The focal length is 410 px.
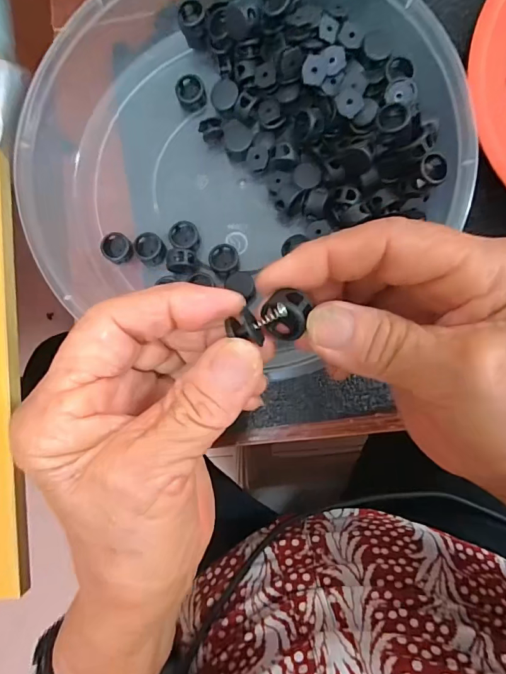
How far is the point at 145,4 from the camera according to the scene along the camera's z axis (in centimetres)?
28.4

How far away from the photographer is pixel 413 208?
0.766ft

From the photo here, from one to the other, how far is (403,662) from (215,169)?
29.5 centimetres

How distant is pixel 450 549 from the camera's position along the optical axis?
294mm

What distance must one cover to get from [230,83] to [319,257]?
0.17 m

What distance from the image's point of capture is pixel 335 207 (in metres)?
0.23

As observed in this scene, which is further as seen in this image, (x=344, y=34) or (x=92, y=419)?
(x=344, y=34)

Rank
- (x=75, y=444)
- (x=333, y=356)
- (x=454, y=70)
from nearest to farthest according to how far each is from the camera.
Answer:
(x=75, y=444) < (x=333, y=356) < (x=454, y=70)

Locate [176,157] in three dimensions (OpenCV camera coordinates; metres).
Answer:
(-0.047, -0.111, 0.262)

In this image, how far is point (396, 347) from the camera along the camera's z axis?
0.14 meters

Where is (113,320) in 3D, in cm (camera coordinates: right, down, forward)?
(-4.5, -0.5, 13.2)

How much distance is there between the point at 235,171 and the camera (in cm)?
25.6

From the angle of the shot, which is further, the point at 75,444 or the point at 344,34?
the point at 344,34

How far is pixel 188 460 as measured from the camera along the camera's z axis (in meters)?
0.13

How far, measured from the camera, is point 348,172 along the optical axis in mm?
236

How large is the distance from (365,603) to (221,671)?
0.335 ft

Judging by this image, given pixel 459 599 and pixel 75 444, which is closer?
pixel 75 444

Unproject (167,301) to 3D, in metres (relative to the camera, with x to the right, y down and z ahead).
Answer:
(-0.028, -0.011, 0.136)

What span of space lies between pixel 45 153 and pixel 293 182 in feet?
0.54

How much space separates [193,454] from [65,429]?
0.130ft

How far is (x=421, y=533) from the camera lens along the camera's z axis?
0.30m

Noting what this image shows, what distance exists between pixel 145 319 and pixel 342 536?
0.25 m

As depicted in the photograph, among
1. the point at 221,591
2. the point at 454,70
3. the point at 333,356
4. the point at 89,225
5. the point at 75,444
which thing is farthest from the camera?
the point at 221,591
